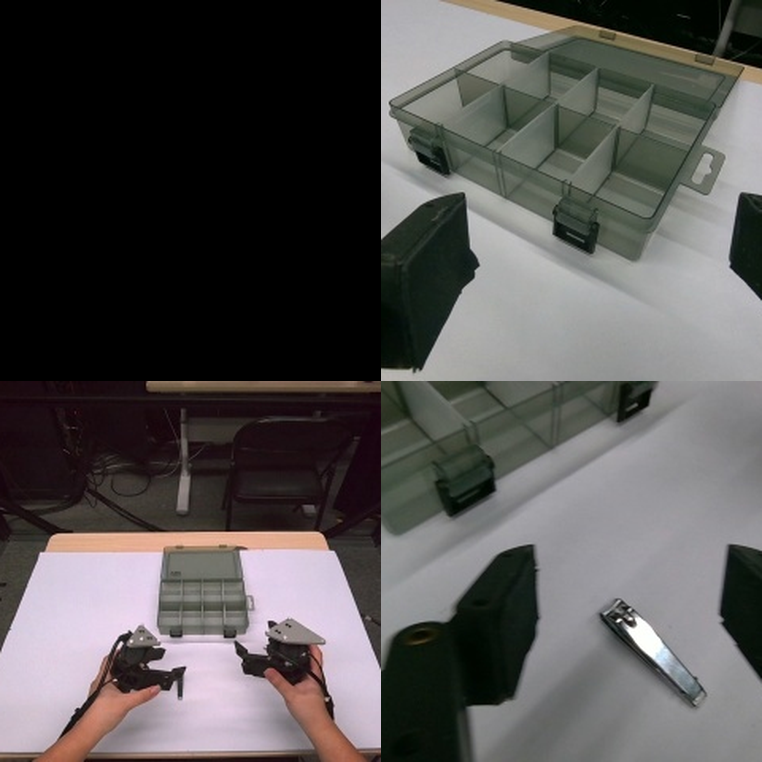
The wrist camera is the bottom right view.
How long is the clipper located at (654, 651) please, in inches? A rough figure will do. Say it as you would aloud.
Two inches.
What's the distance from my viewpoint to the clipper located at (654, 651), in inches? A rough figure will do. Say it as you would aloud.
Six inches.
